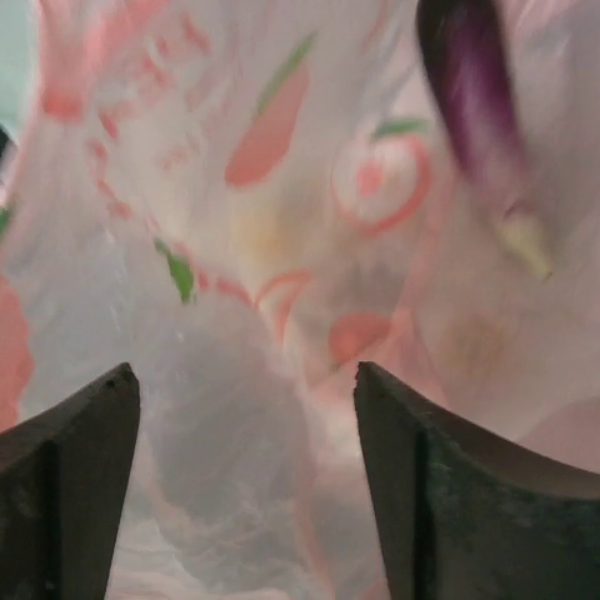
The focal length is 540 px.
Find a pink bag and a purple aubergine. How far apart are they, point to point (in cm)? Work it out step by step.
Pink bag: at (265, 224), depth ~ 36.5 cm
Purple aubergine: at (460, 28), depth ~ 28.6 cm
Difference across the image ~ 13.8 cm
Depth difference = 36.5 - 28.6 = 7.9 cm
Total distance = sqrt(difference across the image**2 + depth difference**2) = sqrt(13.8**2 + 7.9**2) = 15.9 cm
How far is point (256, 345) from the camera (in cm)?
36.0
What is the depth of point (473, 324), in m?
0.321
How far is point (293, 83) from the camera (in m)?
0.355
